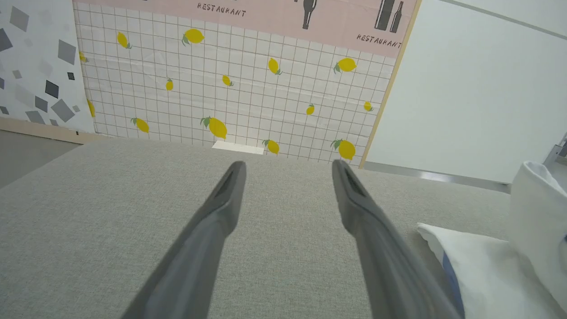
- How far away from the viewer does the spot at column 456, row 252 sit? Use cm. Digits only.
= 27.6
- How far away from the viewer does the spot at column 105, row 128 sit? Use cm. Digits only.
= 101.5
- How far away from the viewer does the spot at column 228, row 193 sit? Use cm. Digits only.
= 9.1
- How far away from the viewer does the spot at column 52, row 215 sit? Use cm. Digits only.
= 26.7
